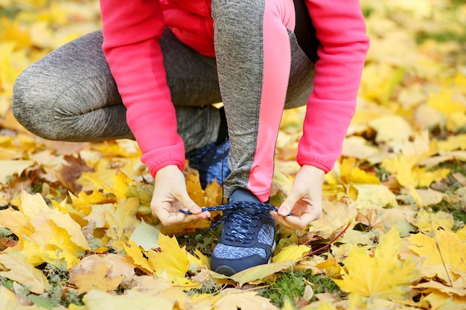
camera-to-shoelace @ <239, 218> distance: 149 centimetres.
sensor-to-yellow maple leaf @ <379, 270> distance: 134 centimetres.
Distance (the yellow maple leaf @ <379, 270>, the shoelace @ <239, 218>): 27 centimetres.
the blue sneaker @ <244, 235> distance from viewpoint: 149 centimetres.
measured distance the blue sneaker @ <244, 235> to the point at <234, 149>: 15 centimetres.
